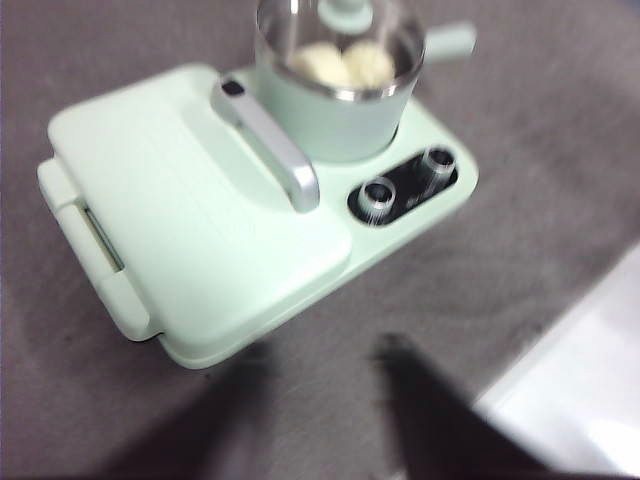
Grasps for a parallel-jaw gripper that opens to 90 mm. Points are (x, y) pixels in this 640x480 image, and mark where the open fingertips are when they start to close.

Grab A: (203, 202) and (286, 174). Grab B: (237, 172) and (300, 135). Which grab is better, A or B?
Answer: B

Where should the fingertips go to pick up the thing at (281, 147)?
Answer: [[235, 166], [295, 132]]

